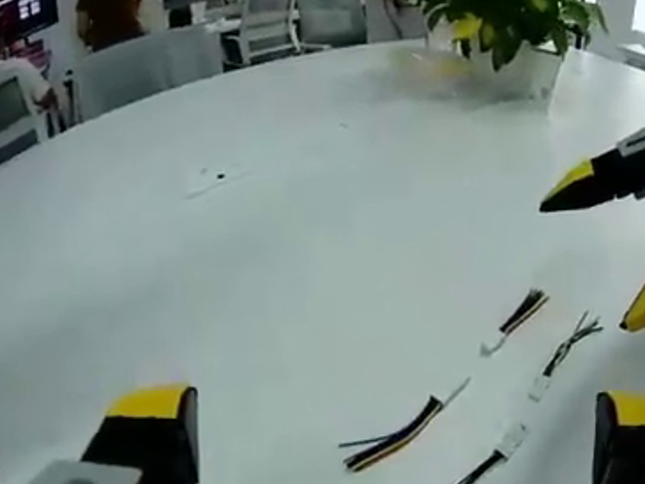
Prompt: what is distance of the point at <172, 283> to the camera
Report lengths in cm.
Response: roughly 31.5 centimeters

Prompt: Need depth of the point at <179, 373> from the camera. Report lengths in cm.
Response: roughly 24.3 centimeters

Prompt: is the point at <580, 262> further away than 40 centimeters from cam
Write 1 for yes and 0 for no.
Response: 0

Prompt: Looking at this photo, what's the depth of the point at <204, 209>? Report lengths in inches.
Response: roughly 15.9 inches

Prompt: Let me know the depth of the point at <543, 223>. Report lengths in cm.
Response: roughly 32.7 centimeters

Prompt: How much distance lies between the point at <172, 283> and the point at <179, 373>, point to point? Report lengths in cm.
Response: roughly 9.6 centimeters

